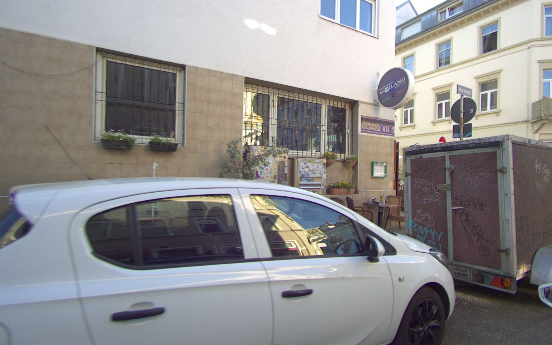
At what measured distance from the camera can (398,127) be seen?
2380cm

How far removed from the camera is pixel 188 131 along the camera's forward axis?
17.5 feet

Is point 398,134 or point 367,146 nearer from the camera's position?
point 367,146

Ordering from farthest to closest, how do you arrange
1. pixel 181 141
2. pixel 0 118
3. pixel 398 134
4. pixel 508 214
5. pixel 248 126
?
pixel 398 134 → pixel 248 126 → pixel 181 141 → pixel 0 118 → pixel 508 214

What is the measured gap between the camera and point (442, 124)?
20.7m

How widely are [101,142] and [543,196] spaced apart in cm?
655

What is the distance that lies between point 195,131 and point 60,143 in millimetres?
2089

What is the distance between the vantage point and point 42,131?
168 inches

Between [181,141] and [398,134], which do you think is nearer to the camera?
[181,141]

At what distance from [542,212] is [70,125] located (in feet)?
23.0

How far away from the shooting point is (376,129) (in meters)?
7.88

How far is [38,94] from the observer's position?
4242mm

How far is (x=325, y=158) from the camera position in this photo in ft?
23.0

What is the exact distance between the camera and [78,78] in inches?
176

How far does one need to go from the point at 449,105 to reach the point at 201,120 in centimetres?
590

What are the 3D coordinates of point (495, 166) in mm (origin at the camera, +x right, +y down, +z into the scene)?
(2540, -97, 3307)

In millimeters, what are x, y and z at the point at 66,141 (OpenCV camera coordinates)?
(-3296, -495, 4401)

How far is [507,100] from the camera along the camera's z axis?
17315 millimetres

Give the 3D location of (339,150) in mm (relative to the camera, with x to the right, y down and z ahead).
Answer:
(1675, -625, 7717)

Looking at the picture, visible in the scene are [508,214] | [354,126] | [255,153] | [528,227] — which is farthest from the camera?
[354,126]

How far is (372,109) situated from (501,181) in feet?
16.0

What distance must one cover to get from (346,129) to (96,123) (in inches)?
226

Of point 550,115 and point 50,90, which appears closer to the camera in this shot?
point 50,90
